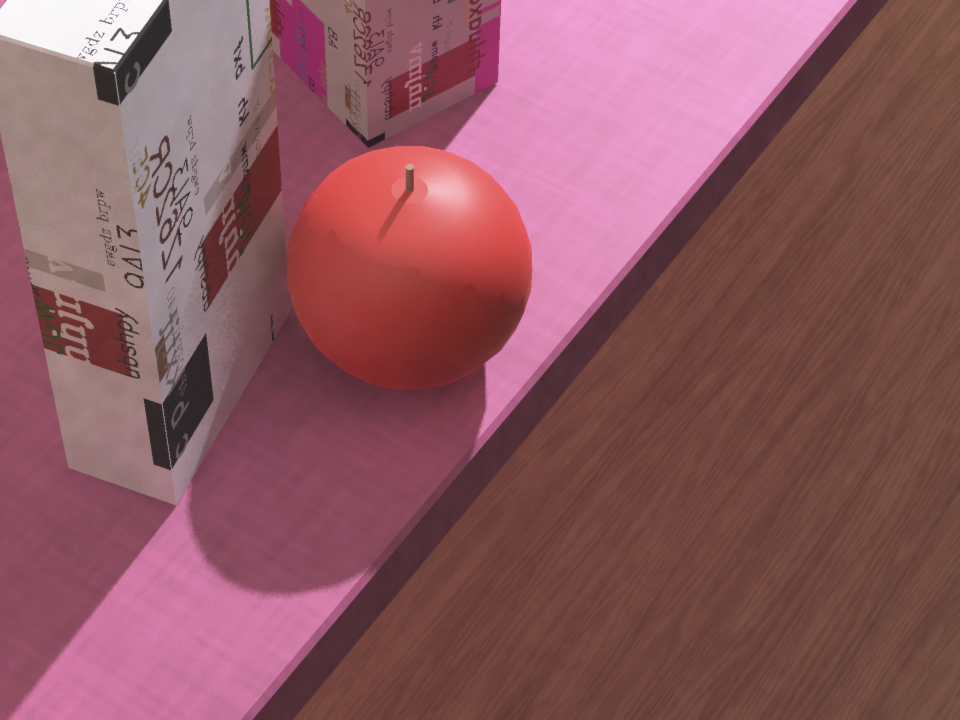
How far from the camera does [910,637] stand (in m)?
1.617

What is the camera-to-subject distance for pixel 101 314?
0.637 metres

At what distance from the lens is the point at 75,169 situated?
591mm

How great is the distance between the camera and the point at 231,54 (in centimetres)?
62.6

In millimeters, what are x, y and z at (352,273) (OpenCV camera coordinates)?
(-39, -26, 682)

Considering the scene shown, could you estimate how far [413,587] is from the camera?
163.4 cm

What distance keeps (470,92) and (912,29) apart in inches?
50.46

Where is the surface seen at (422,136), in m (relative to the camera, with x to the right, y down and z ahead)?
(-0.021, -0.080, 0.804)

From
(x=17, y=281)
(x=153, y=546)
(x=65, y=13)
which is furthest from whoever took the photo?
(x=17, y=281)

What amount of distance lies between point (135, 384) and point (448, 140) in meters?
0.191

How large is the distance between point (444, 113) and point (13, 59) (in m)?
0.267

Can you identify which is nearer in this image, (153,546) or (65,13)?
(65,13)

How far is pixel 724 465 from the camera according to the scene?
5.608 feet

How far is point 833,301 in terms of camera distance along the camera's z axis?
71.44 inches

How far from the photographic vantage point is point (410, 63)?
78.1 cm

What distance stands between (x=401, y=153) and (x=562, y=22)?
16.2 centimetres

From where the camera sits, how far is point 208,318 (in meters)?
0.675

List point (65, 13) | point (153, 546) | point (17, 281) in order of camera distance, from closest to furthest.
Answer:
1. point (65, 13)
2. point (153, 546)
3. point (17, 281)

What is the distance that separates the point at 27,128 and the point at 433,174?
15.0 cm

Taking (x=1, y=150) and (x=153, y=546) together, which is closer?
(x=153, y=546)

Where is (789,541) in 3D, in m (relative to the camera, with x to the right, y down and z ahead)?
(0.230, 0.135, 1.667)

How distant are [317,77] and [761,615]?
0.907 metres

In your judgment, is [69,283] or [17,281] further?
[17,281]
